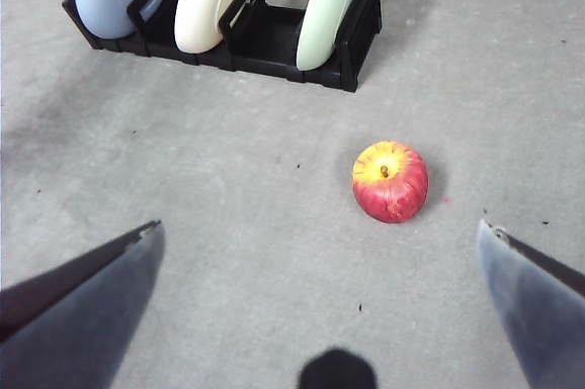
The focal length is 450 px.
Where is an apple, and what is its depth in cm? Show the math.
Pixel: (390, 182)
Endpoints: (390, 140), (390, 222)
Span in the image = 222 - 140 = 82 px
True span: about 7.4 cm
Distance from the camera = focal length * true span / span in the image = 450 * 7.4 / 82 = 40.6 cm
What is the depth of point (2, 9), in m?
0.76
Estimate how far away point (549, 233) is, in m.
0.41
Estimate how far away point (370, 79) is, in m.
0.55
